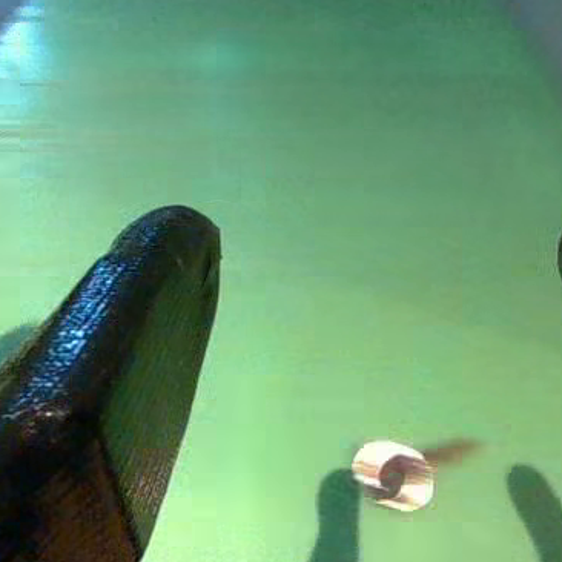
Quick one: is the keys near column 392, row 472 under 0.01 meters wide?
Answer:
No
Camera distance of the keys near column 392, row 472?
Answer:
242 millimeters
